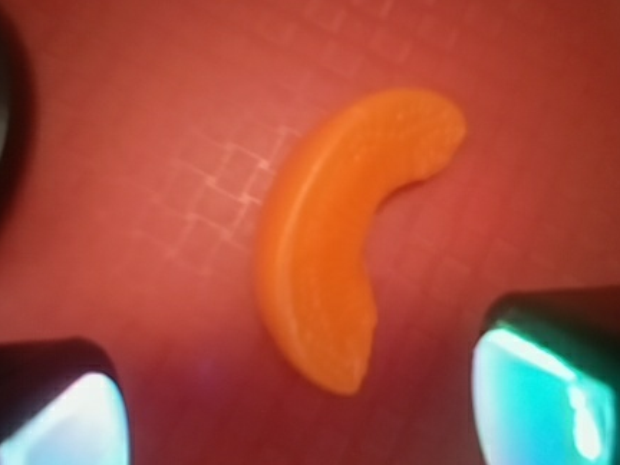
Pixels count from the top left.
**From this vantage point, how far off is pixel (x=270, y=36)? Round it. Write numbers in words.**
Ten centimetres.

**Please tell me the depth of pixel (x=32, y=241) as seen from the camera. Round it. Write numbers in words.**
Nine centimetres.

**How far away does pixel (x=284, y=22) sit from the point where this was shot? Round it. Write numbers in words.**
Ten centimetres.

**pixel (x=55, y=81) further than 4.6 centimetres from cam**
Yep.

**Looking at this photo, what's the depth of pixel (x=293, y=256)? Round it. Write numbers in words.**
Eight centimetres.

